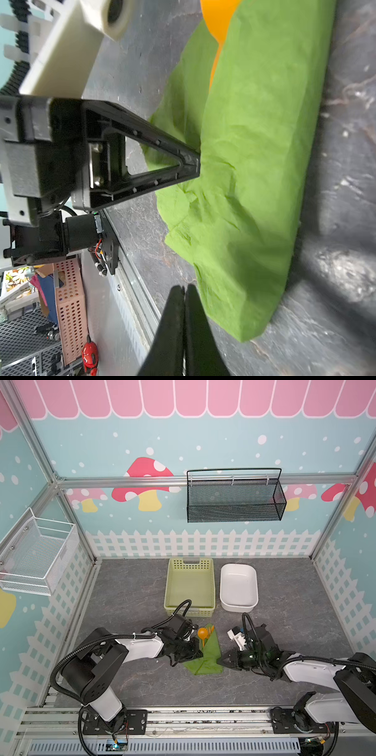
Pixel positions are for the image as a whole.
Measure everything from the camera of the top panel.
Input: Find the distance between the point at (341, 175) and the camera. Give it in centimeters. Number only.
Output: 8
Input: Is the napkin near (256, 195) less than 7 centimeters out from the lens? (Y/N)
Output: N
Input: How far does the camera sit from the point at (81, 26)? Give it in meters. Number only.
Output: 0.12
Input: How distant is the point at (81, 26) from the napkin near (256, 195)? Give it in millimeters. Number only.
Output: 132
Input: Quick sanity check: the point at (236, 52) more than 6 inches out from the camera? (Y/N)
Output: N
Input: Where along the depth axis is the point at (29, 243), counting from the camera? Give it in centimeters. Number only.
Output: 33
